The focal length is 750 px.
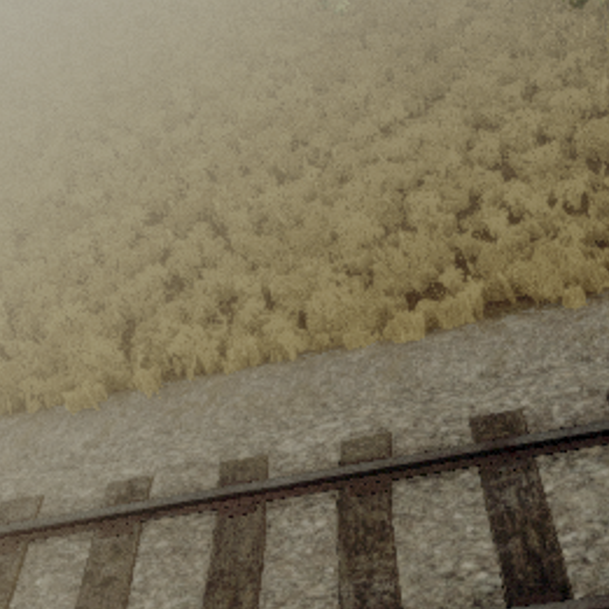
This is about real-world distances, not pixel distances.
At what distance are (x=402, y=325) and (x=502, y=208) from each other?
2.74 metres

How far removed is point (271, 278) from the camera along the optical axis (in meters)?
11.6

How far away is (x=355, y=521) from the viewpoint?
309 inches

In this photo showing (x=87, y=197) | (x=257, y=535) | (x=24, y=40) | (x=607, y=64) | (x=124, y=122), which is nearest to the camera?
(x=257, y=535)

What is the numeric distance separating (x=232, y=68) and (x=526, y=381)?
11.4m

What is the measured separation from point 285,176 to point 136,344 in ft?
14.4

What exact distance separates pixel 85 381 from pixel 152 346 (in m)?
1.16

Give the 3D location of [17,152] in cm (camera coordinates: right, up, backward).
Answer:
(-709, 379, -1804)

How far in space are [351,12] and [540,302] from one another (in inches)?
437

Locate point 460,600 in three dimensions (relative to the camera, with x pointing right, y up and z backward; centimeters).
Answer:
(134, -244, -708)

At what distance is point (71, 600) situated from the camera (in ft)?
27.3

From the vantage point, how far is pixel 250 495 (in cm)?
838

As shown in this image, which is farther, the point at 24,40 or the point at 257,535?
the point at 24,40

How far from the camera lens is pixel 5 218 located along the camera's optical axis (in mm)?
15516

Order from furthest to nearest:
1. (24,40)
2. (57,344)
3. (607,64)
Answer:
(24,40) → (607,64) → (57,344)

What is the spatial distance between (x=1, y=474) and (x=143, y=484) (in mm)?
2294

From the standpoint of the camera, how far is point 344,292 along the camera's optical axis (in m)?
10.3

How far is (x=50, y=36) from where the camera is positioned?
957 inches

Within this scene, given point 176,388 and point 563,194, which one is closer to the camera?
point 176,388

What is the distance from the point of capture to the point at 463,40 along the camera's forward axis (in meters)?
14.6

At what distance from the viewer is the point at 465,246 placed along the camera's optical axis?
1078 cm

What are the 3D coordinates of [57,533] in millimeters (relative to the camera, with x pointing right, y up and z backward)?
(-2713, -2392, -8883)

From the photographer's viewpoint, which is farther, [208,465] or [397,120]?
[397,120]
